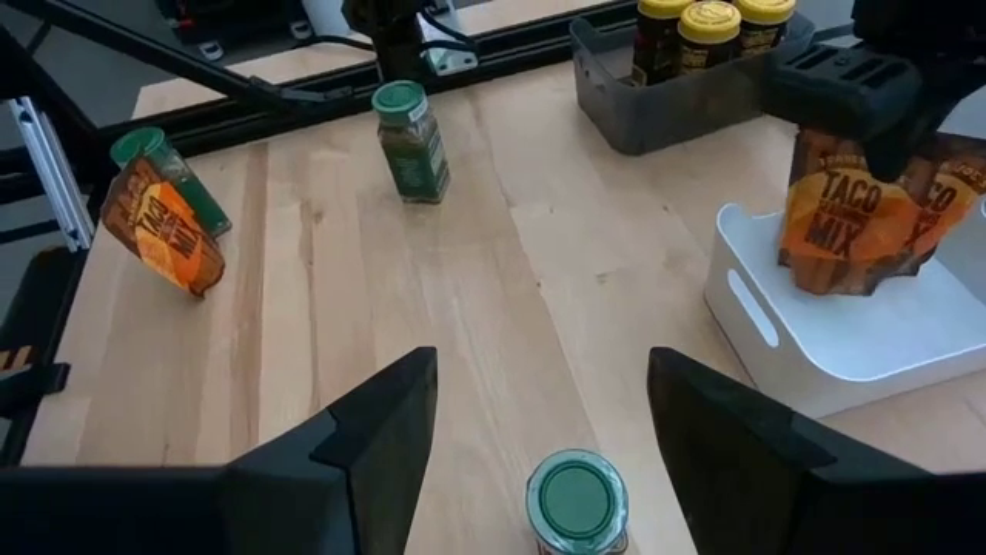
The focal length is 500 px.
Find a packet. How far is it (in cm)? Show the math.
Position in the image: (148, 216)
Edge pixels: (114, 180), (216, 283)
Span in pixels = sqrt((216 - 114)^2 + (283 - 180)^2) = 145 px
Real span ≈ 11.7 cm
Depth = focal length * real span / span in pixels = 500 * 11.7 / 145 = 40.3 cm
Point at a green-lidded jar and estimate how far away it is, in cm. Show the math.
Position in the image: (576, 491)
Edge pixels: (527, 502), (627, 502)
Span in pixels = 627 - 527 = 100 px
Real span ≈ 4.4 cm
Depth = focal length * real span / span in pixels = 500 * 4.4 / 100 = 22.0 cm
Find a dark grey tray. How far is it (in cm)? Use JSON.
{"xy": [652, 116], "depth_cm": 45.1}
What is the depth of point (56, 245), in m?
0.512
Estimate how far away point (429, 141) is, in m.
0.437
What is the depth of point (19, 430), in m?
0.391
